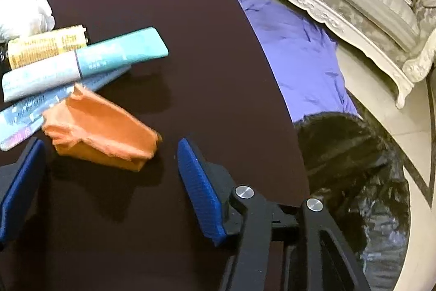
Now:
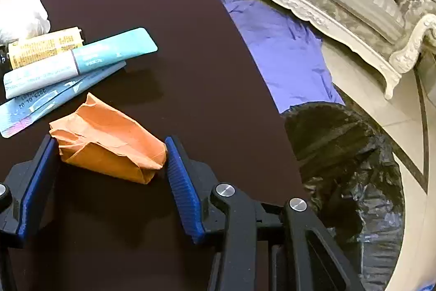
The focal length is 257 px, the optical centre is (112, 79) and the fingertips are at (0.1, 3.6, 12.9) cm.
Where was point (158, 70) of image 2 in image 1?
[168, 74]
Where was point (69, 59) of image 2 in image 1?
[71, 60]
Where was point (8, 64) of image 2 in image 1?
[7, 64]
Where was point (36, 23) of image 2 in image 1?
[39, 18]
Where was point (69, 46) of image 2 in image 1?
[72, 46]
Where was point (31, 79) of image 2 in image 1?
[30, 81]
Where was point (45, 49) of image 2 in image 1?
[46, 49]
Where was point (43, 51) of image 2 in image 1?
[44, 50]
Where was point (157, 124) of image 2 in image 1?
[165, 128]
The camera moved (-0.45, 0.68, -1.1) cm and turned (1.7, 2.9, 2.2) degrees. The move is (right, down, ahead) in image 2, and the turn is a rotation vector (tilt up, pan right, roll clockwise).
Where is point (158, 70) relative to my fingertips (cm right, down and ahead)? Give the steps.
In image 1: (168, 74)
Lens distortion: small
Without the rotation = (168, 74) rotated by (-1.7, -2.9, -2.2) degrees = (154, 80)
Parallax in y = 80 - 70 = 10 px
Pixels from centre = 80 - 79 = 1 px
Depth = (focal length * move down - pixels from centre * move ahead) / parallax = (257 * 0.68 - 1 * (-1.1)) / 10 = (174.76 - (-1.1)) / 10 = 175.86 / 10 = 17.6 cm
Right of the camera = (x - centre x) * depth / focal length = (158 - 112) * 17.6 / 257 = 3.2 cm
Down from the camera = (y - centre y) * depth / focal length = (70 - 79) * 17.6 / 257 = -0.6 cm
Offset = (right, down, depth) - fingertips = (3.2, -0.6, 17.6) - (0.1, 3.6, 12.9) = (3.1, -4.2, 4.7) cm
Between the fingers? no
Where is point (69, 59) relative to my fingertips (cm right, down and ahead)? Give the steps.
In image 1: (71, 60)
Lens distortion: small
Without the rotation = (71, 60) rotated by (-1.7, -2.9, -2.2) degrees = (57, 69)
Parallax in x = 57 - 69 = -12 px
Pixels from centre = 57 - 112 = -55 px
Depth = (focal length * move right - pixels from centre * move ahead) / parallax = (257 * (-0.45) - (-55) * (-1.1)) / (-12) = (-115.65 - 60.5) / (-12) = -176.15 / (-12) = 14.7 cm
Right of the camera = (x - centre x) * depth / focal length = (69 - 112) * 14.7 / 257 = -2.5 cm
Down from the camera = (y - centre y) * depth / focal length = (59 - 79) * 14.7 / 257 = -1.1 cm
Offset = (right, down, depth) - fingertips = (-2.5, -1.1, 14.7) - (0.1, 3.6, 12.9) = (-2.6, -4.7, 1.8) cm
Between the fingers? no
